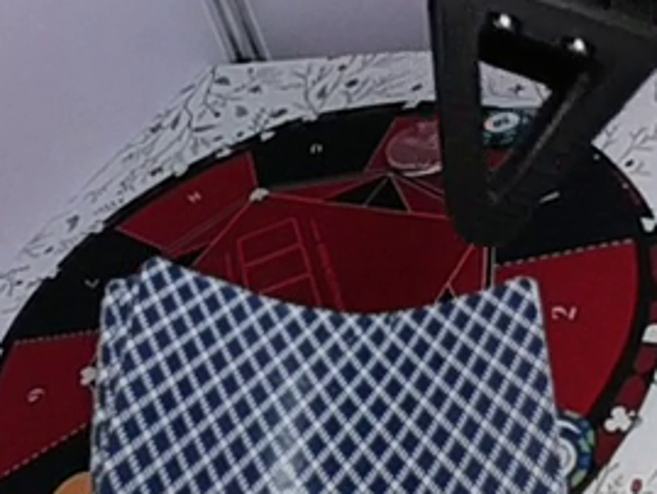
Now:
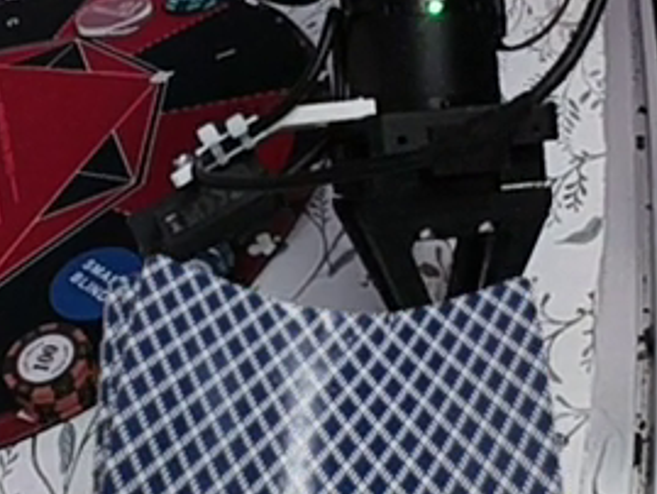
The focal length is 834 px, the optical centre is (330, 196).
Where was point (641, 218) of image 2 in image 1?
out of view
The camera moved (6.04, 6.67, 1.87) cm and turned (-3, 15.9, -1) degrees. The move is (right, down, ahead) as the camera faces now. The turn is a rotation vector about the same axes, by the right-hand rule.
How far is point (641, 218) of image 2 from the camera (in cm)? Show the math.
Match in image 1: out of view, so can't triangulate
Depth ≈ 39.2 cm
